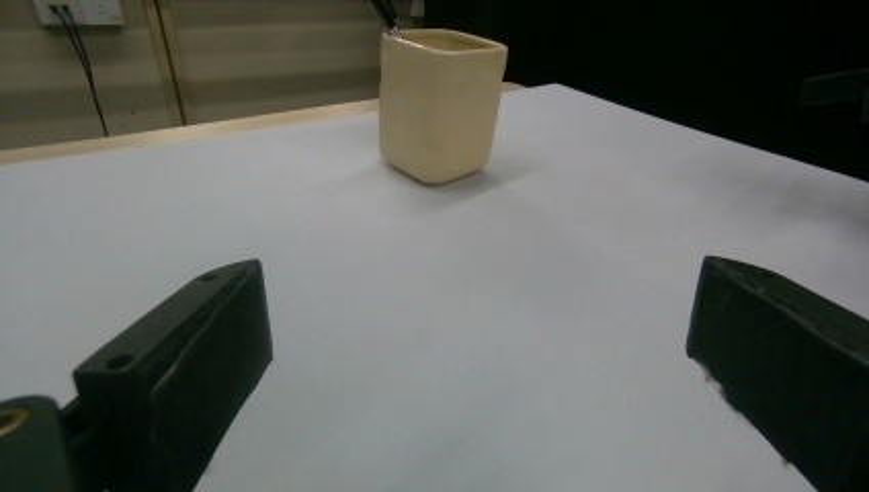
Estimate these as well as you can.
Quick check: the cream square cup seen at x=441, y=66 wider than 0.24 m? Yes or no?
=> no
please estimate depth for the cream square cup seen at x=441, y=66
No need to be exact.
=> 32 cm
